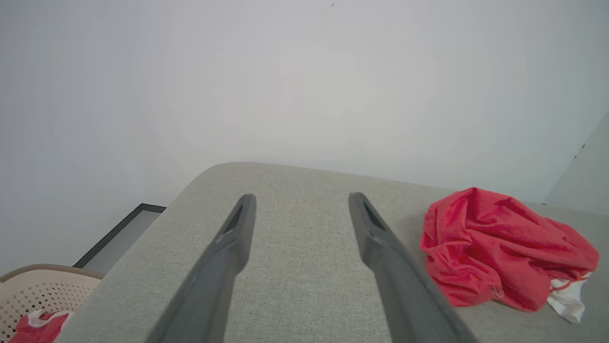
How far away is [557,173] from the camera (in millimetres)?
675

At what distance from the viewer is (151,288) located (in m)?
0.264

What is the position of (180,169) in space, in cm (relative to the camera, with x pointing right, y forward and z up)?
(-41.3, 78.4, -1.3)

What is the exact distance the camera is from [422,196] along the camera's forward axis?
452 mm

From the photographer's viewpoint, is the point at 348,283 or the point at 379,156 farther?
the point at 379,156

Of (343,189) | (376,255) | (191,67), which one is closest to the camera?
(376,255)

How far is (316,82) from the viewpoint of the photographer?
60.4cm

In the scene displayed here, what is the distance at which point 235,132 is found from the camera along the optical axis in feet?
2.271

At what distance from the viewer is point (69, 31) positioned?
1.760 feet

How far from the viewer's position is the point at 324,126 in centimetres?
65.7

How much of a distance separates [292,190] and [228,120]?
0.352 m

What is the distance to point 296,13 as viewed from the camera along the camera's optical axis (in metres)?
0.532

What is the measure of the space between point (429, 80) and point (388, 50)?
13.2 centimetres

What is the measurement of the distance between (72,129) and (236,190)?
0.525 m

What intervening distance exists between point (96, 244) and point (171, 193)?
26.7 cm

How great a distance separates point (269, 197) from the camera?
0.421m

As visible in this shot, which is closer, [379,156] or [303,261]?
[303,261]

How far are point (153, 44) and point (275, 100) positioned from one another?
1.134 ft

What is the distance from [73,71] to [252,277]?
0.694 m

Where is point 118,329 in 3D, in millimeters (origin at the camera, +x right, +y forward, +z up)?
(-185, 225, -165)

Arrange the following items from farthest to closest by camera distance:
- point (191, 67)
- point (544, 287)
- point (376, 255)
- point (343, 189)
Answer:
1. point (191, 67)
2. point (343, 189)
3. point (544, 287)
4. point (376, 255)

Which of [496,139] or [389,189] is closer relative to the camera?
[389,189]

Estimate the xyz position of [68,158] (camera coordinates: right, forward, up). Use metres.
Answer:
(-0.618, 0.593, 0.018)
